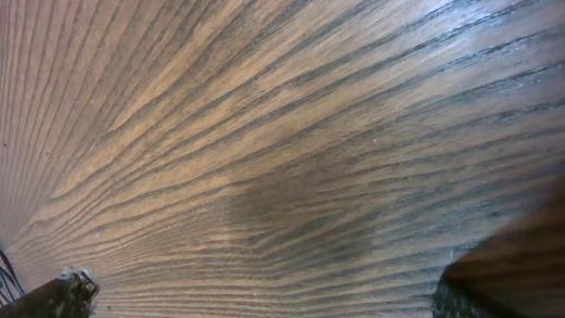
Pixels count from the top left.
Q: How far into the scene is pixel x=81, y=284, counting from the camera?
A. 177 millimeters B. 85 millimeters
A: B
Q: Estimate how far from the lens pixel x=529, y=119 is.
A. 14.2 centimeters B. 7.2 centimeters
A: B
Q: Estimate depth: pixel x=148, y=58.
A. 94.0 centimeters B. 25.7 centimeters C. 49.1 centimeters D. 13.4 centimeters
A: D
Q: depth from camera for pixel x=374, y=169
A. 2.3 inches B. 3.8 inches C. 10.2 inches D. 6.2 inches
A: B
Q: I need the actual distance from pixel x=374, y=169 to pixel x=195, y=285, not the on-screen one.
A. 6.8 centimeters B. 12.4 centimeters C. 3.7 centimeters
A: B
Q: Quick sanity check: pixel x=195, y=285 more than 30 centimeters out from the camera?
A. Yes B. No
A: B
